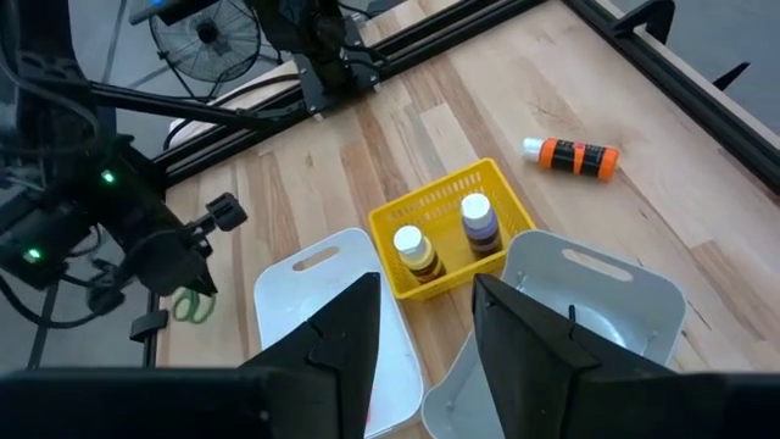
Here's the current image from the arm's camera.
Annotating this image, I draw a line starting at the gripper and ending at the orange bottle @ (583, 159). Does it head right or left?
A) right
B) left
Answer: A) right
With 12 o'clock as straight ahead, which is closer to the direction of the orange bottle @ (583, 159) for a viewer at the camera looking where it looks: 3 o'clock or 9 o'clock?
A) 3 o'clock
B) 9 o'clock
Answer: A) 3 o'clock
